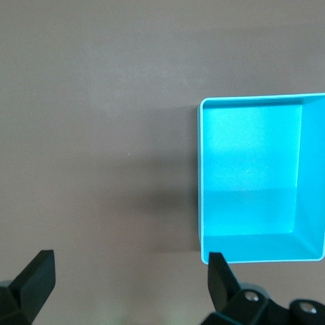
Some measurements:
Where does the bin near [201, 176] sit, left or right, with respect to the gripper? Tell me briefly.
Easy: right.
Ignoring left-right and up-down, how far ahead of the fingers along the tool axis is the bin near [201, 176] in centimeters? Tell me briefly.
32.3 cm or so.
